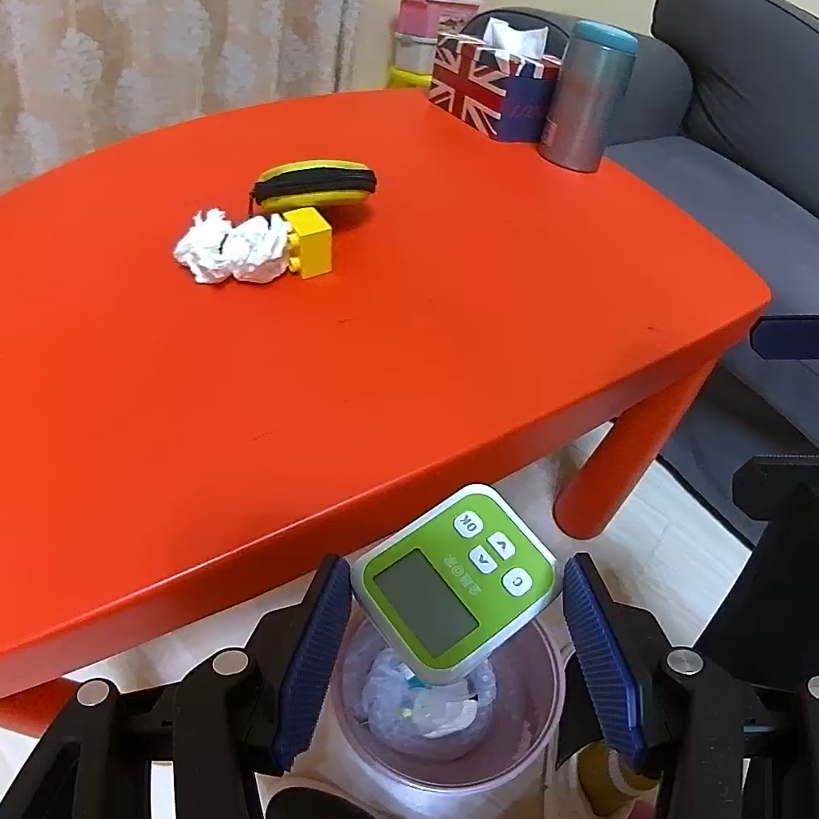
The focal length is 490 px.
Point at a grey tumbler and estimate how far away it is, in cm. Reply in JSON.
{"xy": [600, 56], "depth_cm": 32.7}
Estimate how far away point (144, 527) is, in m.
0.169
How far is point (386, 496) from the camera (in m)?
0.203
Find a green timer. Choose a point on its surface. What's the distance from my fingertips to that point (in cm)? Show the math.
Where the fingertips would meet: at (457, 575), depth ≈ 13.1 cm
Green timer: at (467, 574), depth ≈ 12.2 cm
Ahead = object depth − fingertip depth = 12.2 − 13.1 = -0.9 cm
Right of the fingertips ≈ 0.3 cm
Down from the fingertips ≈ -0.2 cm
Total distance = √(ahead² + right² + down²) = √((-0.9)² + 0.3² + (-0.2)²) = 1.0 cm
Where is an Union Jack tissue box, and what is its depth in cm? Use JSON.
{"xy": [498, 92], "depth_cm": 40.3}
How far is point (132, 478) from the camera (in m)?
0.179
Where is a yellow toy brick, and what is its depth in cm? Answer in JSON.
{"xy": [313, 236], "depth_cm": 24.8}
